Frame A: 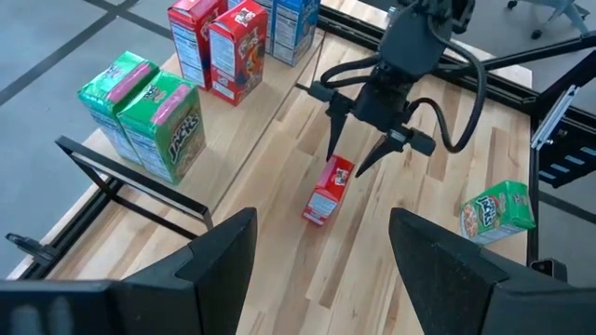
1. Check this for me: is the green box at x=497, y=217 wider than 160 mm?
No.
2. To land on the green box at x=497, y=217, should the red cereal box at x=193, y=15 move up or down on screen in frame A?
Down.
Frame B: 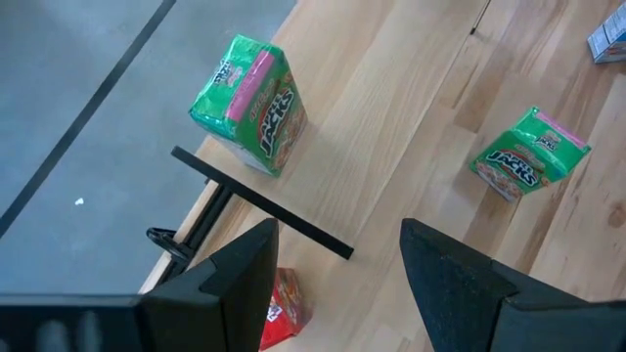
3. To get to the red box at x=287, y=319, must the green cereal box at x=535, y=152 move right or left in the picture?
Left.
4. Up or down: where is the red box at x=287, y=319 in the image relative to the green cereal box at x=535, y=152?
Down.
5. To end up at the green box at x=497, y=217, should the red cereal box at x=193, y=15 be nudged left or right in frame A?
Right.
